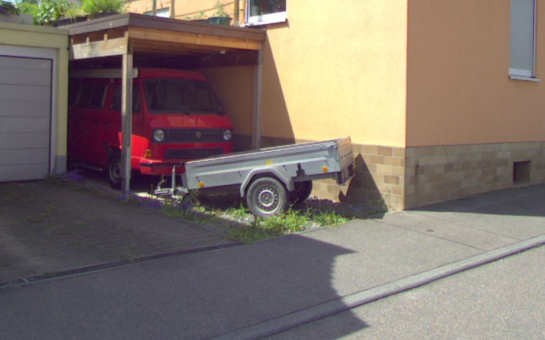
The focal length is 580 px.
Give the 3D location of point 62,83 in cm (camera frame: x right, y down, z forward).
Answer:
(-425, -167, 1135)

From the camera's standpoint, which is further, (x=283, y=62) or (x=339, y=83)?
(x=283, y=62)

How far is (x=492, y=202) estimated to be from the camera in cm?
877

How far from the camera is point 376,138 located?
27.3 feet

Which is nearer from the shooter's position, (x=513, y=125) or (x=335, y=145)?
(x=335, y=145)

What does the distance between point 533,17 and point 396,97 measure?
4009 mm

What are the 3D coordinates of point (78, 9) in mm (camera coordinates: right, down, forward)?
(-3364, -2678, 9653)

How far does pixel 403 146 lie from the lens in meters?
8.00

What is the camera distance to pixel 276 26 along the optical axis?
9562mm

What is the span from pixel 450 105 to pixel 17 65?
661 cm

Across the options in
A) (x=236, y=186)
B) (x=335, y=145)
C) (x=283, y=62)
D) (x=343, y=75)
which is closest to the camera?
(x=335, y=145)

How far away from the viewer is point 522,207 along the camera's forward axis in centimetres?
852

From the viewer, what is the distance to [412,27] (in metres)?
7.87

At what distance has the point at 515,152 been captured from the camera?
1014 cm

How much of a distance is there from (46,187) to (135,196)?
1.40 meters

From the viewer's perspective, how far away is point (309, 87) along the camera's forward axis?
9145mm

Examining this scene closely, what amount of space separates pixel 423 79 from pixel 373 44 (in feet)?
2.72

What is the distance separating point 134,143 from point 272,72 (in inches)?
101

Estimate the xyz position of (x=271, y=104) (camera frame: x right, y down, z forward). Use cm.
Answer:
(-2, -106, 977)

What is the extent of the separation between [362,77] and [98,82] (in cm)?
470

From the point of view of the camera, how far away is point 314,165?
7.46 meters

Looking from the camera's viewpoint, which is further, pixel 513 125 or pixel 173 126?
pixel 513 125

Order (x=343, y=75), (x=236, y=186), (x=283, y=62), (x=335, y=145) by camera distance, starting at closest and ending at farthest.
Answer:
(x=335, y=145), (x=236, y=186), (x=343, y=75), (x=283, y=62)
